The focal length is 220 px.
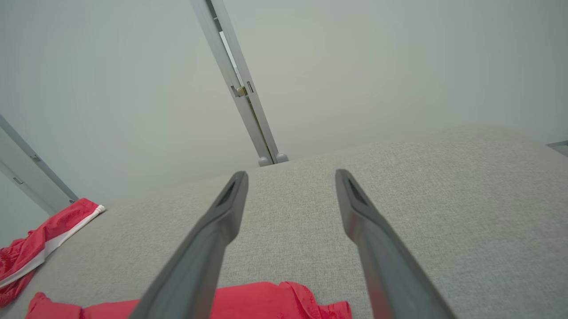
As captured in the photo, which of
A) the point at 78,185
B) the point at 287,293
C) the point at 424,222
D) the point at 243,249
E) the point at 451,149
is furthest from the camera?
the point at 78,185

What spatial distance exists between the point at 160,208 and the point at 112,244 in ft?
0.326

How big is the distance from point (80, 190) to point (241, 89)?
978 millimetres

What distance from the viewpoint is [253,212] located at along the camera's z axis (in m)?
0.347

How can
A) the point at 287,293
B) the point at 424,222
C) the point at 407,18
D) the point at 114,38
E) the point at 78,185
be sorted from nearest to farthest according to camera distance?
the point at 287,293
the point at 424,222
the point at 407,18
the point at 114,38
the point at 78,185

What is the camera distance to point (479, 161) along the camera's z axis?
0.309 metres

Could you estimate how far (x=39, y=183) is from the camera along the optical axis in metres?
0.955

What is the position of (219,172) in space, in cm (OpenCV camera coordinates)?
(-25.2, 5.5, 86.1)

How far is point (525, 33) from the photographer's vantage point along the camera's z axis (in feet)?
1.691

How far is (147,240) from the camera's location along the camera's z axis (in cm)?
36.6

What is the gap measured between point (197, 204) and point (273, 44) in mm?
464

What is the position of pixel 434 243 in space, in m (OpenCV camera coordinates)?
(0.159, 0.090, 0.227)

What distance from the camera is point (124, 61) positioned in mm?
671

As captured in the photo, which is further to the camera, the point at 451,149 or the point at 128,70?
the point at 128,70

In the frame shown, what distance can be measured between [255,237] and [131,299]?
17.8 centimetres

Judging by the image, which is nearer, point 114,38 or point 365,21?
point 365,21

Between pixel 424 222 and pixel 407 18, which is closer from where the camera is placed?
pixel 424 222

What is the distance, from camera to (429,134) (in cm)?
41.8

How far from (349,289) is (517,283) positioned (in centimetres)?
14.4

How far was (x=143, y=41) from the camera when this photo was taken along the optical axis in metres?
0.634

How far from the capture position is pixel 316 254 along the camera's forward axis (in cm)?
25.4

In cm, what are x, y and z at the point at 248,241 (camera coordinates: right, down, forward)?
(-4.8, 11.4, 29.8)

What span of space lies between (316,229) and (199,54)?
1.989 ft
